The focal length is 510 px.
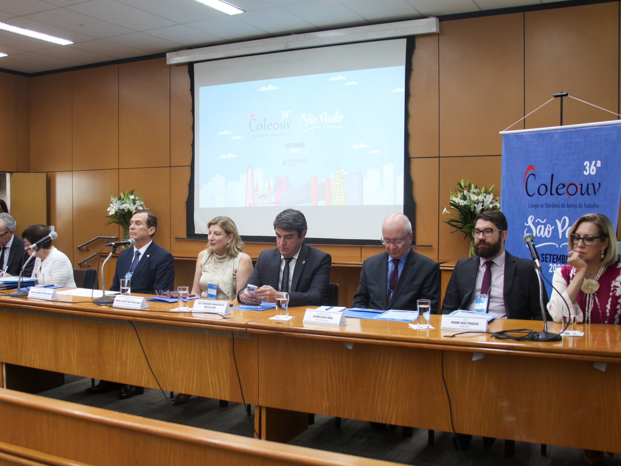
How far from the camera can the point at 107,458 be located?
1371 millimetres

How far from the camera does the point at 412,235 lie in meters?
4.81

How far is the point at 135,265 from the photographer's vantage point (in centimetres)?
384

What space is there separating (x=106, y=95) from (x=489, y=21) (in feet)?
16.7

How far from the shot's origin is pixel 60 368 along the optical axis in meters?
3.04

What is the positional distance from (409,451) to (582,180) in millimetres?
2397

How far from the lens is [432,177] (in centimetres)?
531

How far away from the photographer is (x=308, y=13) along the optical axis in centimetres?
524

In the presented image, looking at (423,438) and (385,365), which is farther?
(423,438)

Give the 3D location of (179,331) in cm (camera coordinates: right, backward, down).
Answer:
(-67, -263, 51)

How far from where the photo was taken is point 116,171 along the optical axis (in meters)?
7.09

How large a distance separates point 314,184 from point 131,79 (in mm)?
3108

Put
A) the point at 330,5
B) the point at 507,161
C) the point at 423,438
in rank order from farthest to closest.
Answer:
the point at 330,5 > the point at 507,161 > the point at 423,438

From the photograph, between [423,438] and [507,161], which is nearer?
[423,438]

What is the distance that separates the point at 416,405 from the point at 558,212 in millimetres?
2407

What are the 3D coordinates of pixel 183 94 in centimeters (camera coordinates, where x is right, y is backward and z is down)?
(-162, -654, -177)

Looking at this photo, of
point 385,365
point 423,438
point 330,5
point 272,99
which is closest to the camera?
point 385,365

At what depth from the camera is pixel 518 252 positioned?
3996 mm

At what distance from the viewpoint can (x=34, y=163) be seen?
309 inches

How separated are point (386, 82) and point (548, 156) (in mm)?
2057

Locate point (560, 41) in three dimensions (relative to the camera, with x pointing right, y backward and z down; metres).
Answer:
(2.33, -4.75, -1.79)

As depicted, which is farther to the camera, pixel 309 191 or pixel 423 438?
pixel 309 191

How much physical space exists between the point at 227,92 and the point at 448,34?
2.67 meters
